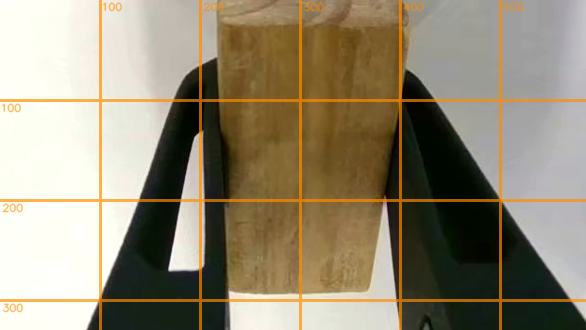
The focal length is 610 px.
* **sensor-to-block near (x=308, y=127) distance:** 10.4 cm
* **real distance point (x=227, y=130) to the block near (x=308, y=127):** 1.4 cm
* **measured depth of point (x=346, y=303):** 17.7 cm
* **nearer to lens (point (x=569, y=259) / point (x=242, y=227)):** Point (x=242, y=227)
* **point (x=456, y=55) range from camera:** 12.9 cm
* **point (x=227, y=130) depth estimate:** 10.3 cm
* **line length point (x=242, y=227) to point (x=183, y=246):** 5.3 cm
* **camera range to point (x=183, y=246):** 16.5 cm
